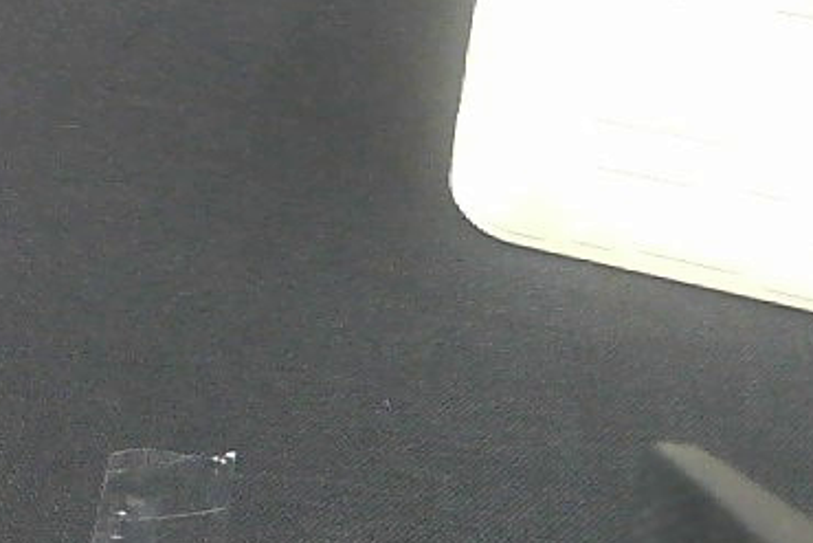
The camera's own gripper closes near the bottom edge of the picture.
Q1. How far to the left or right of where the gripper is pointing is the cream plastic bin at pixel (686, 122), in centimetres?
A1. Looks like 13.5 centimetres right.

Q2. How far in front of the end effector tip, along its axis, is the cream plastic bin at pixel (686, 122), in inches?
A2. The cream plastic bin at pixel (686, 122) is 8.5 inches ahead.

